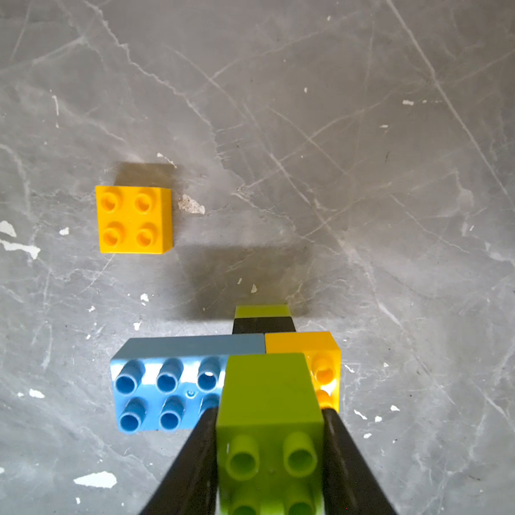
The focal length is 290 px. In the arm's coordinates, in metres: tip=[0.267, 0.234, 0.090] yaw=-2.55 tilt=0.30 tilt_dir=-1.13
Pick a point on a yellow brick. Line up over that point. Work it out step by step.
Yellow brick: pixel (134, 210)
Going straight down, the gripper lands at: (268, 422)
Offset right in the image ≈ -0.064 m
Offset up in the image ≈ 0.064 m
Image right, in the arm's axes = (cos(yaw), sin(yaw)) = (cos(-2.55), sin(-2.55)) = (-0.830, -0.558)
Image up, in the arm's axes = (-sin(yaw), cos(yaw)) = (0.558, -0.830)
Move = offset right × image right + offset up × image up = -0.064 × (-0.830, -0.558) + 0.064 × (0.558, -0.830) = (0.089, -0.017) m
Goal = tip + move = (0.267, 0.234) + (0.089, -0.017) = (0.356, 0.217) m
Length of the move = √(0.089² + (-0.017)²) = 0.091 m
Already lined up (within 0.02 m)? 0.091 ≥ 0.02, so no
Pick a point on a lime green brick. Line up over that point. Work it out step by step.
Lime green brick: pixel (268, 422)
Going straight down, the gripper lands at: (268, 422)
Offset right in the image ≈ -0.001 m
Offset up in the image ≈ 0.013 m
Image right, in the arm's axes = (cos(yaw), sin(yaw)) = (cos(-2.55), sin(-2.55)) = (-0.830, -0.558)
Image up, in the arm's axes = (-sin(yaw), cos(yaw)) = (0.558, -0.830)
Move = offset right × image right + offset up × image up = -0.001 × (-0.830, -0.558) + 0.013 × (0.558, -0.830) = (0.008, -0.010) m
Goal = tip + move = (0.267, 0.234) + (0.008, -0.010) = (0.275, 0.224) m
Length of the move = √(0.008² + (-0.010)²) = 0.013 m
Already lined up (within 0.02 m)? 0.013 < 0.02, so yes
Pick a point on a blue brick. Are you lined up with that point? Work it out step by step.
Blue brick: pixel (165, 372)
Going straight down, the gripper lands at: (268, 422)
Offset right in the image ≈ -0.042 m
Offset up in the image ≈ 0.003 m
Image right, in the arm's axes = (cos(yaw), sin(yaw)) = (cos(-2.55), sin(-2.55)) = (-0.830, -0.558)
Image up, in the arm's axes = (-sin(yaw), cos(yaw)) = (0.558, -0.830)
Move = offset right × image right + offset up × image up = -0.042 × (-0.830, -0.558) + 0.003 × (0.558, -0.830) = (0.037, 0.021) m
Goal = tip + move = (0.267, 0.234) + (0.037, 0.021) = (0.304, 0.255) m
Length of the move = √(0.037² + 0.021²) = 0.043 m
Lined up (within 0.02 m)? 0.043 ≥ 0.02, so no
